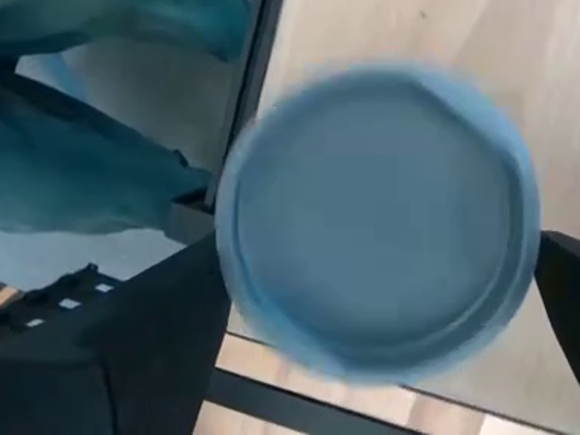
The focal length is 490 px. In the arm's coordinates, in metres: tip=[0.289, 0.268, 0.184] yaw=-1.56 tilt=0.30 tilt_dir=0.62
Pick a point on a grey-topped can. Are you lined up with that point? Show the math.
Grey-topped can: pixel (380, 222)
Spot straight below the gripper: (394, 246)
Gap right in the image ~ -0.003 m
Gap up in the image ~ 0.006 m
Image right, in the arm's axes = (cos(yaw), sin(yaw)) = (cos(-1.56), sin(-1.56)) = (0.011, -1.000)
Image up, in the arm's axes = (-sin(yaw), cos(yaw)) = (1.000, 0.011)
Move = gap right * image right + gap up * image up = -0.003 * (0.011, -1.000) + 0.006 * (1.000, 0.011) = (0.006, 0.003) m
Goal = tip + move = (0.289, 0.268) + (0.006, 0.003) = (0.295, 0.271) m
Distance to move = sqrt(0.006**2 + 0.003**2) = 0.007 m
Lined up (within 0.02 m)? 0.007 < 0.02, so yes
